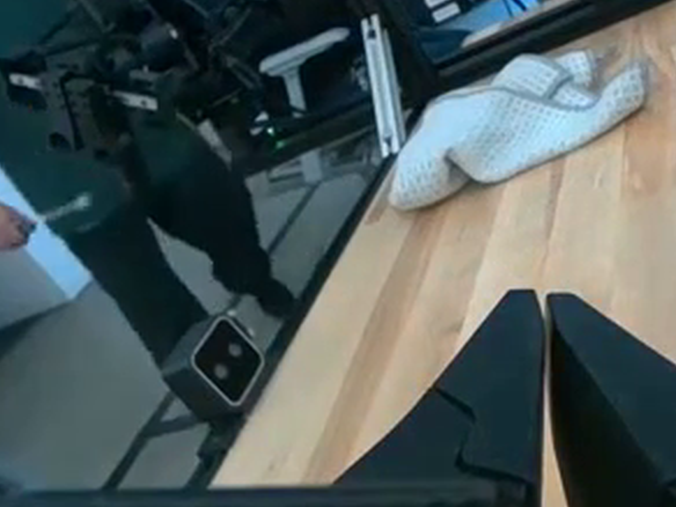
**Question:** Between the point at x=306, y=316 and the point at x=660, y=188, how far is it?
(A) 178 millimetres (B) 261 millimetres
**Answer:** (B) 261 millimetres

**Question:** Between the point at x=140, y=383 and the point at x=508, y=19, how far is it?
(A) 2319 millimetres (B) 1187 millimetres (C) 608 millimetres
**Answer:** (A) 2319 millimetres

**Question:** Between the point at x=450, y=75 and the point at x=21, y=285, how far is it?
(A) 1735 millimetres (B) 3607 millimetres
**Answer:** (B) 3607 millimetres

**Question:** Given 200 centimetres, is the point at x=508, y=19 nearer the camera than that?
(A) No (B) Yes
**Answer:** (B) Yes

